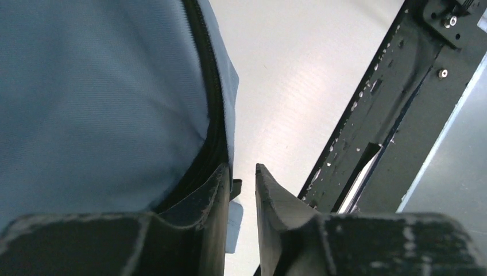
| closer object to fingertips the blue fabric at (104, 109) vs the black zip at (212, 156) | the black zip |
